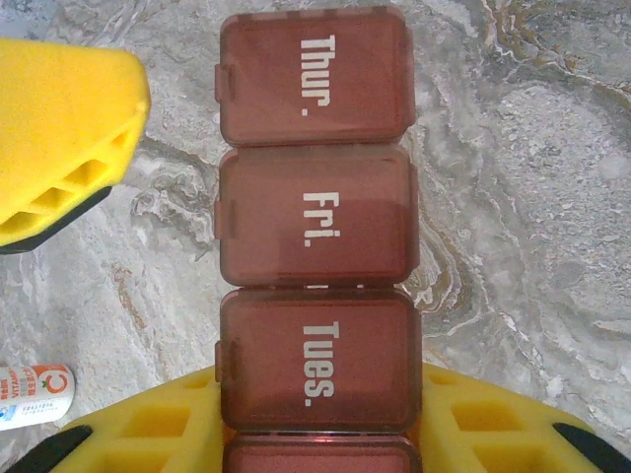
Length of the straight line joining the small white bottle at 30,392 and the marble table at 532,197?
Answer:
360 millimetres
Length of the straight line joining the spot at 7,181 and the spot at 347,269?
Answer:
83 millimetres
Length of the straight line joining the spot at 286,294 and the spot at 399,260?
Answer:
23 millimetres
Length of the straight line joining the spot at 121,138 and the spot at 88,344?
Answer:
281 millimetres
